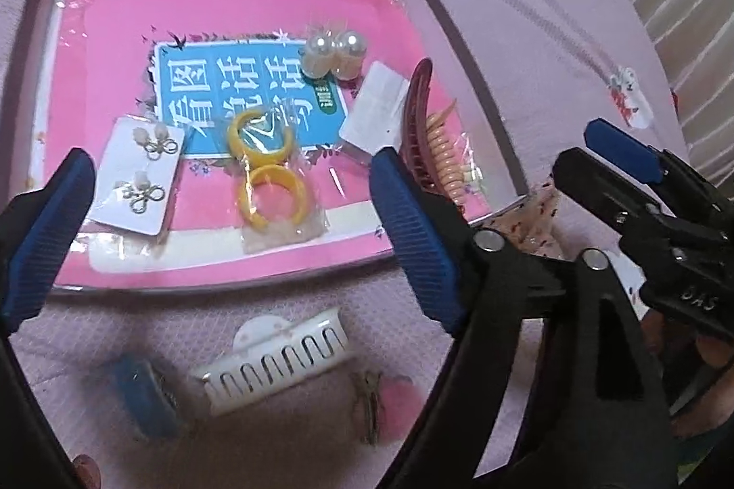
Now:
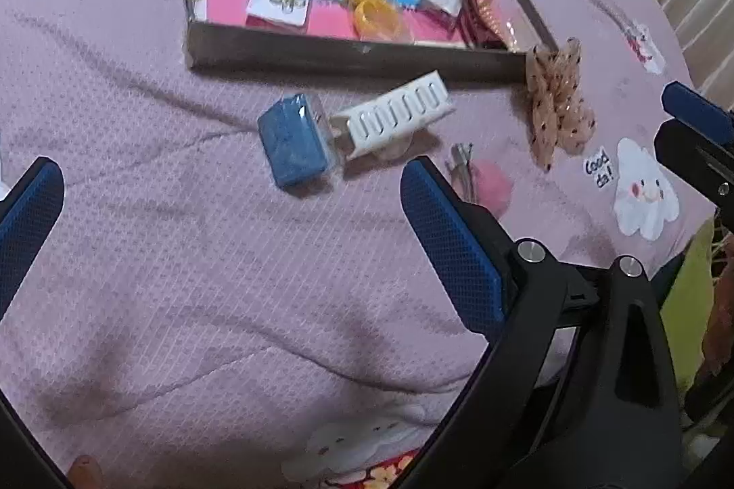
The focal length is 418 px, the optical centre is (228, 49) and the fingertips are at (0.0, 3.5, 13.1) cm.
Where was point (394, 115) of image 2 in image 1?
[268, 374]
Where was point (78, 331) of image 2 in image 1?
out of view
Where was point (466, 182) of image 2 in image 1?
[368, 418]
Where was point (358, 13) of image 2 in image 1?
[247, 190]
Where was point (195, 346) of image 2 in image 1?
out of view
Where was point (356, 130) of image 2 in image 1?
[215, 393]
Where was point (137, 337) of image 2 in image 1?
out of view
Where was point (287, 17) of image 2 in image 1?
[137, 220]
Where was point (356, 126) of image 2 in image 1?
[216, 389]
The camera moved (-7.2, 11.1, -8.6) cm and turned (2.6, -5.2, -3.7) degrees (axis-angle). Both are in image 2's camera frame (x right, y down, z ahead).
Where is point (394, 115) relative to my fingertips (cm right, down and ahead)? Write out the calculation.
Same point in image 1: (268, 374)
Lens distortion: too large to triangulate
Estimated depth ≈ 21.8 cm
Right of the camera ≈ 9.2 cm
Down from the camera ≈ 3.7 cm
From the fingertips = (right, down, depth) - fingertips = (9.2, 3.7, 21.8) - (0.0, 3.5, 13.1) = (9.2, 0.2, 8.7) cm
Is that point where the fingertips would close? no
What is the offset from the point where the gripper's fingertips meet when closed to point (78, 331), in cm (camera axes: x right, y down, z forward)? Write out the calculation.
Same point in image 1: out of view, so can't triangulate
Estimated depth ≈ 15.2 cm
Right of the camera ≈ -7.0 cm
Down from the camera ≈ 13.1 cm
From the fingertips = (right, down, depth) - fingertips = (-7.0, 13.1, 15.2) - (0.0, 3.5, 13.1) = (-7.0, 9.6, 2.1) cm
Is that point where the fingertips would close? no
